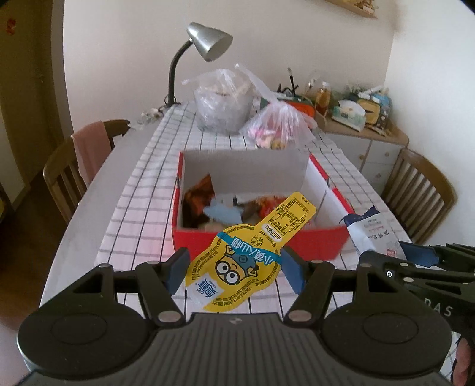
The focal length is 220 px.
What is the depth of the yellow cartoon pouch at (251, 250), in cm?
15.5
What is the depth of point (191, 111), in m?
0.857
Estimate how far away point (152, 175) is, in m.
0.522
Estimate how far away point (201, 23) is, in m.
0.774
